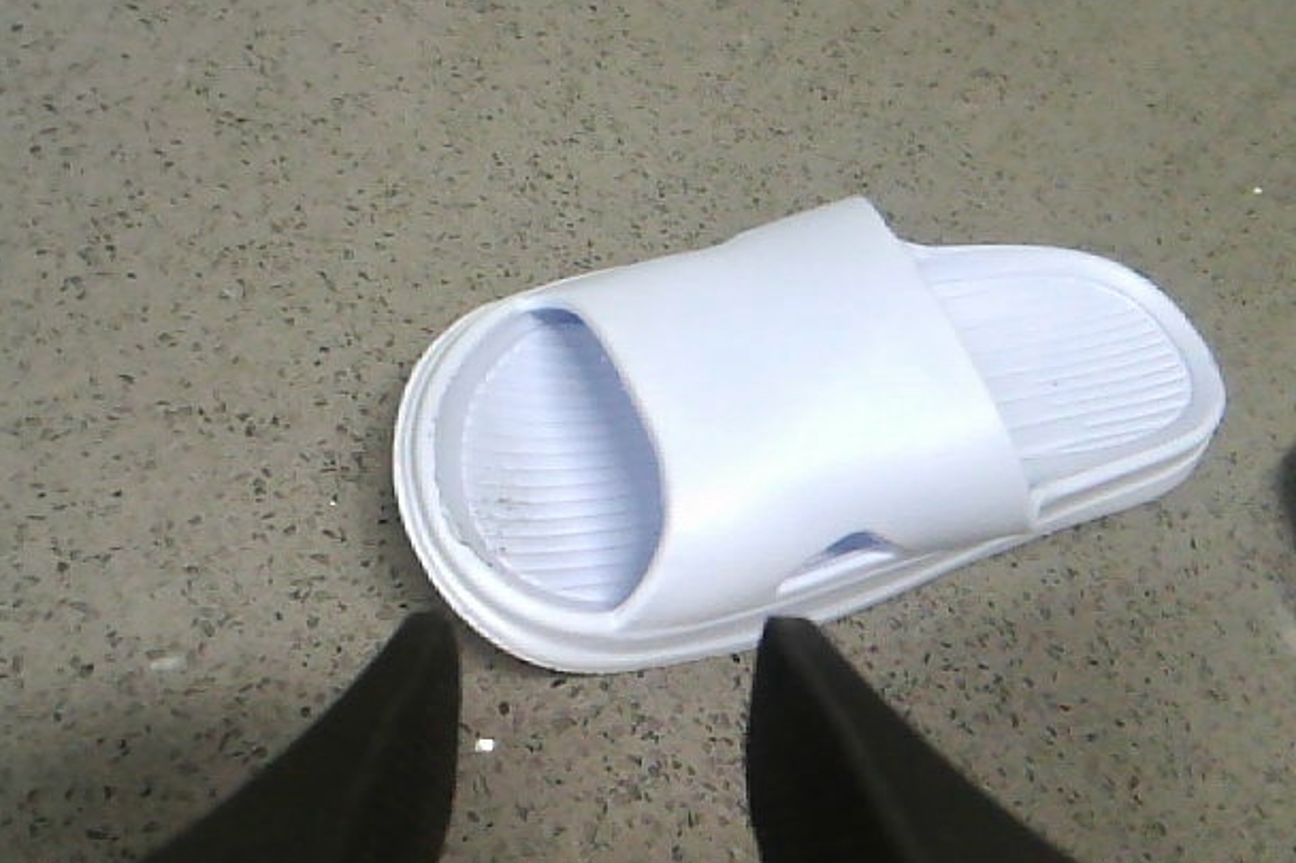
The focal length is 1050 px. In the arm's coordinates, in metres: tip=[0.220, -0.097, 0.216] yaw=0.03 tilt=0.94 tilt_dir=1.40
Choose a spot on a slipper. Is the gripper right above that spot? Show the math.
Slipper: at (815, 412)
Spot straight below the gripper: (447, 838)
Error right in the picture ≈ 0.060 m
Error up in the picture ≈ 0.079 m
Picture right, in the arm's axes = (cos(yaw), sin(yaw)) = (cos(0.03), sin(0.03)) = (1.000, 0.030)
Picture up, in the arm's axes = (-sin(yaw), cos(yaw)) = (-0.030, 1.000)
Move = error right × picture right + error up × picture up = 0.060 × (1.000, 0.030) + 0.079 × (-0.030, 1.000) = (0.058, 0.081) m
Goal = tip + move = (0.220, -0.097) + (0.058, 0.081) = (0.278, -0.016) m
Length of the move = √(0.058² + 0.081²) = 0.100 m
Lined up (within 0.02 m)? 0.100 ≥ 0.02, so no
